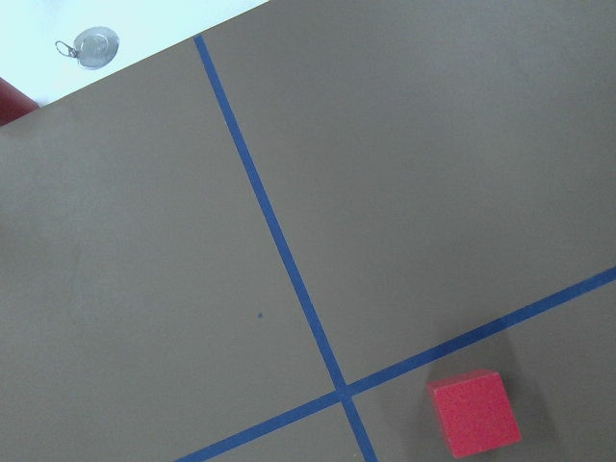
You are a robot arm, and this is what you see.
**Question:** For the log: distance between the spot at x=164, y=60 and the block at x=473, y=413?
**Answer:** roughly 461 mm

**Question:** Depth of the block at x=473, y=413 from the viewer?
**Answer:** roughly 331 mm

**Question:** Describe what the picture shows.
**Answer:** A red block sits on a grey surface marked with crossing blue lines, with a white area holding a round silver metal piece with a small ring at the top left.

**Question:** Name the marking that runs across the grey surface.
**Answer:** Crossing blue lines

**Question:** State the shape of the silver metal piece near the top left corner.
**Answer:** It is round, with a small ring attached at its side.

